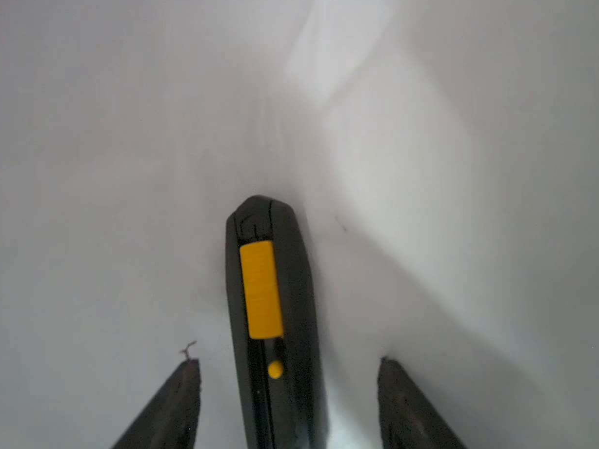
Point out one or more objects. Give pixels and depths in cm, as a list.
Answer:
- slider [260,287]: 11.7 cm

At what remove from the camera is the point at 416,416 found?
0.077 m

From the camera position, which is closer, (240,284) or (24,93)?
(240,284)

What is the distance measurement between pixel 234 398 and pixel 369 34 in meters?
0.148

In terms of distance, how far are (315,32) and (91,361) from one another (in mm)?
163

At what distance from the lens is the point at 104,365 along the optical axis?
144 millimetres

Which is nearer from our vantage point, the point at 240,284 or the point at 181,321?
the point at 240,284

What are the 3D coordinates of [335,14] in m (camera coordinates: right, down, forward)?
(0.015, -0.081, 0.130)

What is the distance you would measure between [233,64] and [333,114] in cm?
4.8

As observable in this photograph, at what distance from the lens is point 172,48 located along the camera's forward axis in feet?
0.455

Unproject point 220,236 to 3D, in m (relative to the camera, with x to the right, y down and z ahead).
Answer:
(-0.033, 0.004, 0.137)

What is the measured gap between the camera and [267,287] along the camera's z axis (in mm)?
117

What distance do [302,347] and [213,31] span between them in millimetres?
126

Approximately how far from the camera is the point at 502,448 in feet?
0.421

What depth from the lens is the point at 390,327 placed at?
0.131m

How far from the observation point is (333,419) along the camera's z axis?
0.134 metres

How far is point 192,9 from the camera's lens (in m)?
0.137
